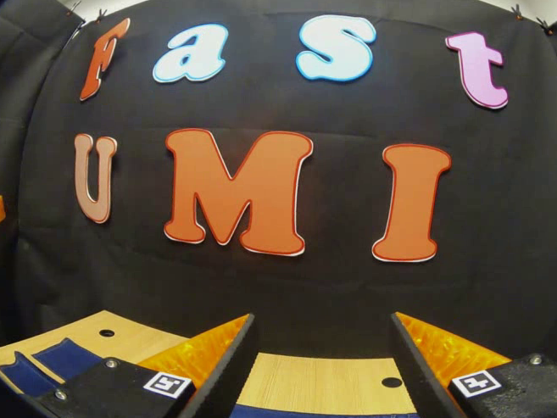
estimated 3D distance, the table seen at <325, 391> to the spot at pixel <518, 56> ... 43.1 in
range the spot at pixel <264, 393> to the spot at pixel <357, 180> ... 21.8 in
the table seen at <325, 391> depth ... 18.4 in
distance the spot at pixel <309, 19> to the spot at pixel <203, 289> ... 30.0 in
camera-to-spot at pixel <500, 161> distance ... 17.6 in
